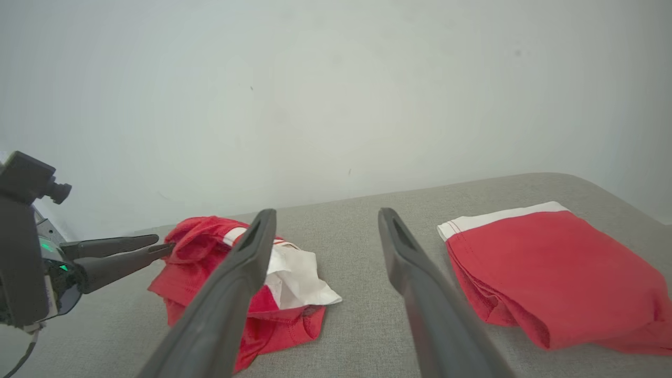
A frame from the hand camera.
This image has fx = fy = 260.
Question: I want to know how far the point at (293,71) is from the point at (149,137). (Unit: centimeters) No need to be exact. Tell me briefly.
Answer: The Euclidean distance from the point at (293,71) to the point at (149,137) measures 44 centimeters.

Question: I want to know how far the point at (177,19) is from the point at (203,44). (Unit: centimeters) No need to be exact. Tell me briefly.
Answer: The Euclidean distance from the point at (177,19) to the point at (203,44) measures 7 centimeters.

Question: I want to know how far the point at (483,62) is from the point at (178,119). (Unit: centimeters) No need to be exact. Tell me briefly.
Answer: The Euclidean distance from the point at (483,62) to the point at (178,119) measures 71 centimeters.

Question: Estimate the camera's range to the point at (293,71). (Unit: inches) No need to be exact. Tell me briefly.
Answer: From the lens, the point at (293,71) is about 22 inches away.

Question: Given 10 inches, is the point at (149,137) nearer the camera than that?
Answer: no

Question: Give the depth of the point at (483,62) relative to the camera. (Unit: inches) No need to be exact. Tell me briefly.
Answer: The estimated depth of the point at (483,62) from the camera is 20 inches.

